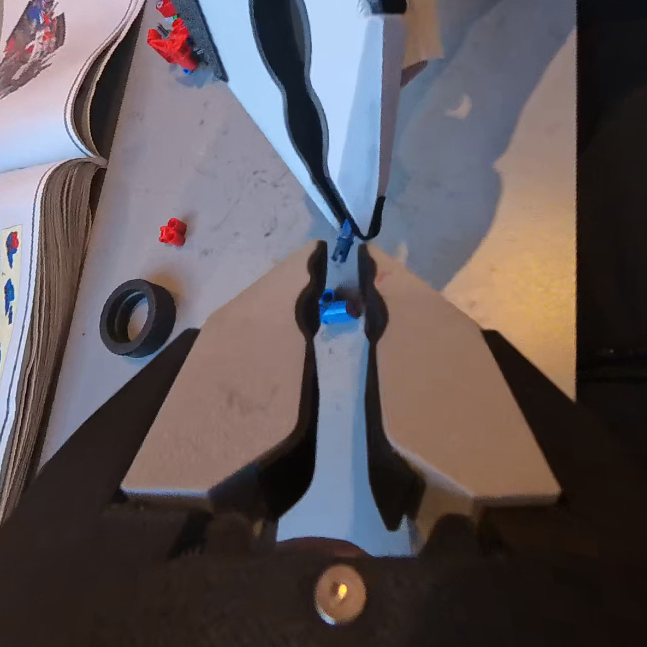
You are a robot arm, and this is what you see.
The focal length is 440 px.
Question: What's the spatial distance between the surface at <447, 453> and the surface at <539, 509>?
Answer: 1.4 centimeters

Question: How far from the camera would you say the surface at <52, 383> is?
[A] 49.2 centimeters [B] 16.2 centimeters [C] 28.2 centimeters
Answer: [C]

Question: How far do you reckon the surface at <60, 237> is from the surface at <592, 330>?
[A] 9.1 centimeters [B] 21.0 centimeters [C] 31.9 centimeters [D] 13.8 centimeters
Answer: [C]

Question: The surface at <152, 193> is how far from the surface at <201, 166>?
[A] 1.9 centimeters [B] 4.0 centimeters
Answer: [B]

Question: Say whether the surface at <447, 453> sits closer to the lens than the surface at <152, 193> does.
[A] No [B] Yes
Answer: [B]

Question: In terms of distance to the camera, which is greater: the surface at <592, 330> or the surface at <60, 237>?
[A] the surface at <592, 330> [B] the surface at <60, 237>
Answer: [B]

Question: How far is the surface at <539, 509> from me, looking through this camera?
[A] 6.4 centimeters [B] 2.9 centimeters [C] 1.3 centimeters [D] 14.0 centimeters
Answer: [A]

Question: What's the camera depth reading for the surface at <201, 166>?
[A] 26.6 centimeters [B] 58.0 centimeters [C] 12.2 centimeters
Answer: [A]

